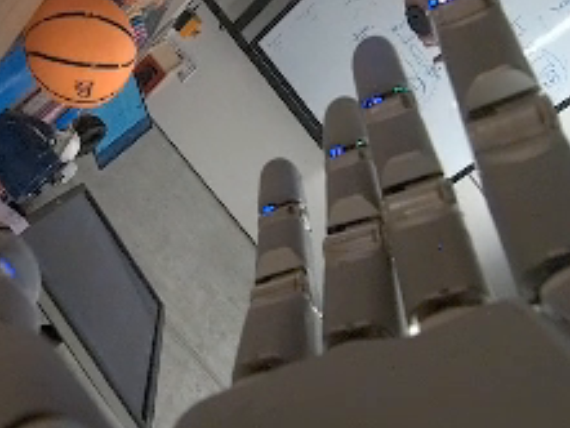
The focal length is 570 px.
Is the spot at column 217, row 220 farther from the camera than the spot at column 266, row 45? Answer yes or no.
Yes

Length of the straight line joining the spot at column 158, row 70 and the spot at column 186, row 308, in feet? Tell me briefly.
Just about 2.6 ft.

how far is it the spot at column 235, row 16 to the spot at column 217, row 220
Report lengths in feet. Answer in a sentence.
That's roughly 2.6 ft.

